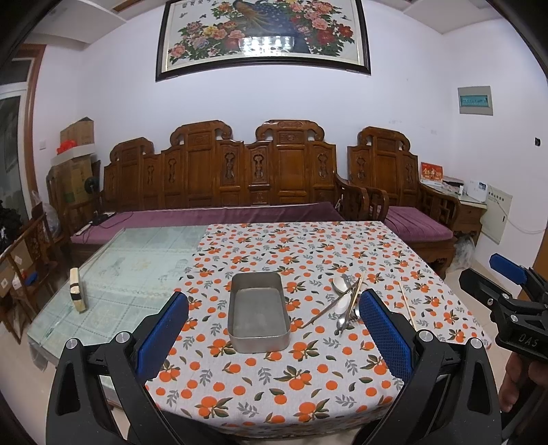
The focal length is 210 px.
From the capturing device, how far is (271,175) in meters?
1.539

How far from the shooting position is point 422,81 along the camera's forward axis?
48.26 inches

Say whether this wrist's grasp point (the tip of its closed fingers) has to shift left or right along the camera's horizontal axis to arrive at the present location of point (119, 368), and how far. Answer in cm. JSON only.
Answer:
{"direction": "left", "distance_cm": 5.3}

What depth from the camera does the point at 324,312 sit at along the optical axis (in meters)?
0.470

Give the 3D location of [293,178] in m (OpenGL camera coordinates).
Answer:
(0.146, 0.411, -1.543)

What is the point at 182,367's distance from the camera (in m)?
0.323

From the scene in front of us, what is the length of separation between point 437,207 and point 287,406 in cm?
167.4

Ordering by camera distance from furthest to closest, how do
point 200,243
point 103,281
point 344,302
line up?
point 200,243 > point 103,281 > point 344,302

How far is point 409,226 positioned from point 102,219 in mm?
2340

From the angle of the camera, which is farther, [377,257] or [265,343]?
[377,257]

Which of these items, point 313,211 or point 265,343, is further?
point 313,211

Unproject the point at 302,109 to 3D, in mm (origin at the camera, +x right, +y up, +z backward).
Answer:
(226, 952, -1419)

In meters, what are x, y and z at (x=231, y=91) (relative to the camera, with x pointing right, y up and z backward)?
(-0.332, 1.104, -1.352)

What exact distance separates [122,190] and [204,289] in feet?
5.356

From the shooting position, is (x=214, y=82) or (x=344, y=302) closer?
(x=344, y=302)

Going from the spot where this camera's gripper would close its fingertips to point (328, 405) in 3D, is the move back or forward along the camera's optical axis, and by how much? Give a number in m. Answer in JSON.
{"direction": "forward", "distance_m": 0.127}

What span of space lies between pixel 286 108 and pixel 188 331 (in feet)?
5.162

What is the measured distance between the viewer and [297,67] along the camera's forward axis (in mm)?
1271

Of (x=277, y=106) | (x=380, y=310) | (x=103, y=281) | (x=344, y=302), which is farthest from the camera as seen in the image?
(x=277, y=106)

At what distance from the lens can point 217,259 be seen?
69.1cm

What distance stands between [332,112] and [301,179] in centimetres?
62.0

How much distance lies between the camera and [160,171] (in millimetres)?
1518

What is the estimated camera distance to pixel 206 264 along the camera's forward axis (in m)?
0.660

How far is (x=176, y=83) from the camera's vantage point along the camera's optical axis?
1.290 m

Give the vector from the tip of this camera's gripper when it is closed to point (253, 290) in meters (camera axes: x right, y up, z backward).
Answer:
(-0.053, -0.119, -0.418)

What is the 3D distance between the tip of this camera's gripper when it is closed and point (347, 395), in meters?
0.316

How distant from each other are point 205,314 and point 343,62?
189.6cm
